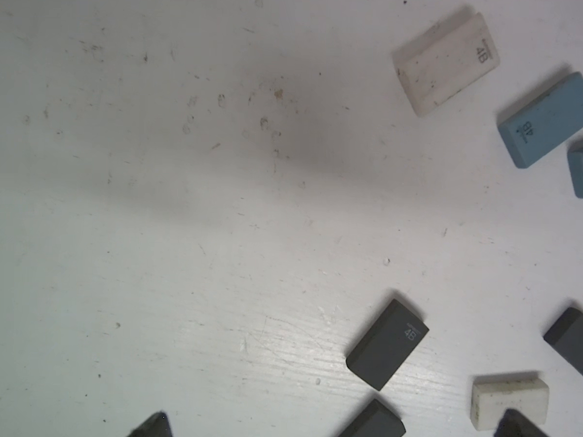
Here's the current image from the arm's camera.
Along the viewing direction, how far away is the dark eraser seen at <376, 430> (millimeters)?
Close to 191 mm.
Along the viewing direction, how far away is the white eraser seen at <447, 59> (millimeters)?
Close to 156 mm.
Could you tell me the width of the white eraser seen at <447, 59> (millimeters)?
Close to 32 mm.
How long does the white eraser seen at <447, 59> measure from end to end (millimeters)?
47 mm.
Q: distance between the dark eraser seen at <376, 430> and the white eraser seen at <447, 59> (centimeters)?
approx 19.0 cm
